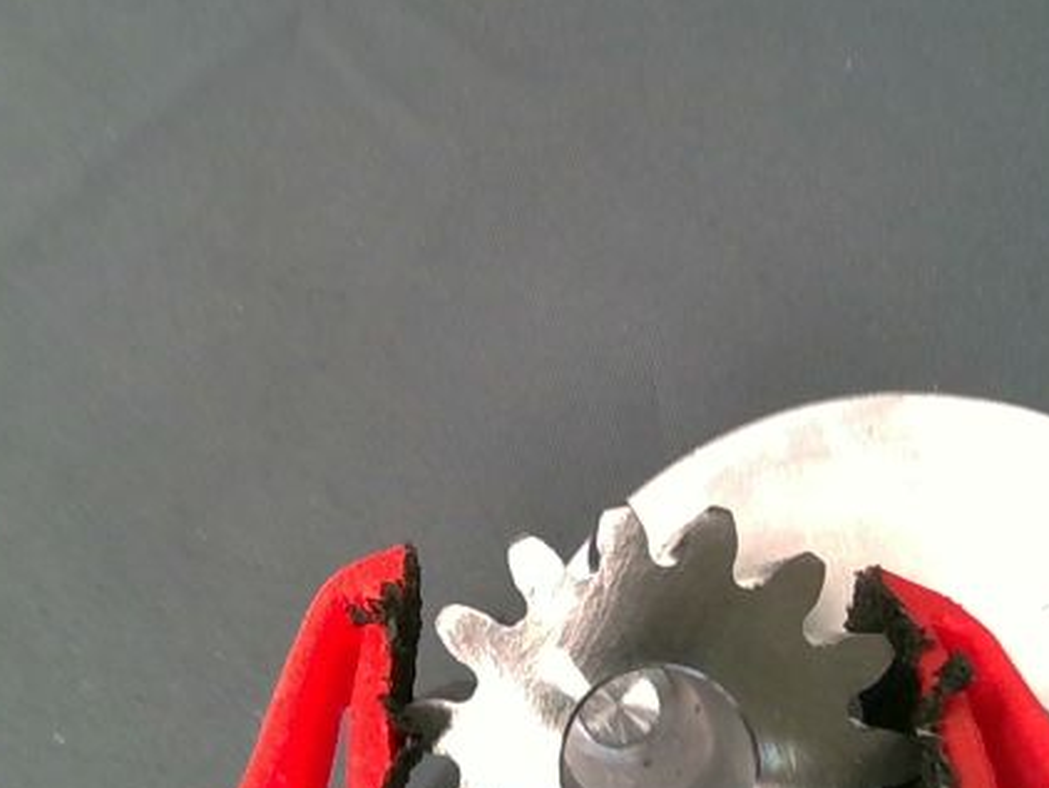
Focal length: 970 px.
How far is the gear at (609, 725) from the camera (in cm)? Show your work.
Actual size ≈ 3.5 cm
Opposite edges: (416, 725), (858, 725)
Apparent size = 858 − 416 = 442 px
Depth = focal length × actual size / apparent size = 970 × 3.5 / 442 = 7.7 cm
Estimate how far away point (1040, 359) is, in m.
0.16
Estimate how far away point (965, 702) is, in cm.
7.6
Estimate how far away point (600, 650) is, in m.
0.08
